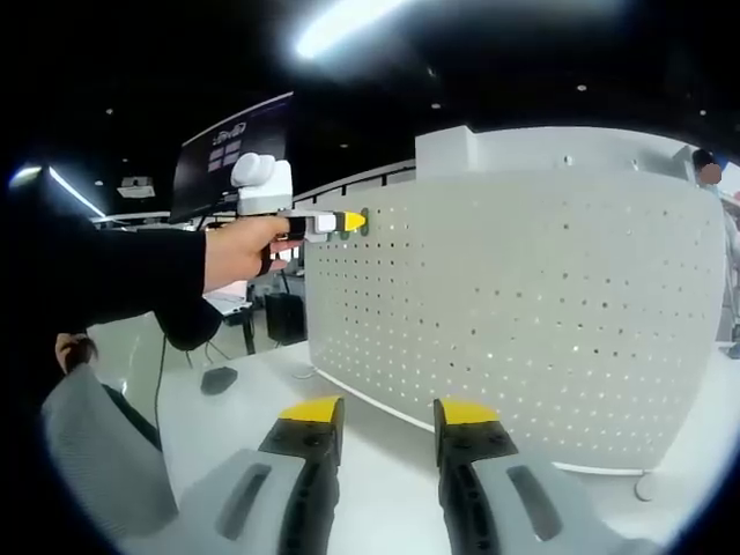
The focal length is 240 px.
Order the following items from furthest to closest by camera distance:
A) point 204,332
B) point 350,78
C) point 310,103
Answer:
point 310,103
point 350,78
point 204,332

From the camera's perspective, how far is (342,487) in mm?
216

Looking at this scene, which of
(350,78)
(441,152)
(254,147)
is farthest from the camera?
(441,152)

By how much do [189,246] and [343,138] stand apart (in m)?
3.424

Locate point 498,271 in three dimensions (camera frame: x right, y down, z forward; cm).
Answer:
(12.7, -1.4, 25.2)

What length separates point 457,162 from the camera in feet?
8.155

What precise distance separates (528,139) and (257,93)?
2.902 meters

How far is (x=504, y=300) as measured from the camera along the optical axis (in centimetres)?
25.1

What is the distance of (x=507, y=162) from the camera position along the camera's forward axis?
7.350 ft

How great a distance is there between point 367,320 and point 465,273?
18.6 centimetres

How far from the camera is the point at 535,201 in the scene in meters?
0.214

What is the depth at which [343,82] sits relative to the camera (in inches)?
72.30

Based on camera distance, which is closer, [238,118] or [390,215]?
[390,215]

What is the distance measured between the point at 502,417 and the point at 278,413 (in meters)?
0.358

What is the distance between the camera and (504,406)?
0.254 m

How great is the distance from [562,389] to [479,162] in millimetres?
2895

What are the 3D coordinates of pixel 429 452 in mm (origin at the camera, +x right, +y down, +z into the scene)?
(63, 238, 281)

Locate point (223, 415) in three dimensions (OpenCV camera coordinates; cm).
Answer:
(-28.3, 23.2, 31.4)

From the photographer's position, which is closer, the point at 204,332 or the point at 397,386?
the point at 204,332

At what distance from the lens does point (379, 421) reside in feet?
1.177

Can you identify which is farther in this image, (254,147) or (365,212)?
(254,147)

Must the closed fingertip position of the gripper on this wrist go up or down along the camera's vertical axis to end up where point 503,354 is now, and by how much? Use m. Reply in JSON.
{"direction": "down", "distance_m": 0.027}

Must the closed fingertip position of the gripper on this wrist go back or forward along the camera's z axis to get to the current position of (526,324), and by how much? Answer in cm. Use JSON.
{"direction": "forward", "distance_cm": 10.7}

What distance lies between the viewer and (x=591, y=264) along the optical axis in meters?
0.182

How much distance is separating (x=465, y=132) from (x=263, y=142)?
8.546 feet

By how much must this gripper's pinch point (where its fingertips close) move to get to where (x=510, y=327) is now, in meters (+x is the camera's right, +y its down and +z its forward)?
(0.131, -0.006, 0.120)

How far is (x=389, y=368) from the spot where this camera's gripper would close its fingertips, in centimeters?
26.0
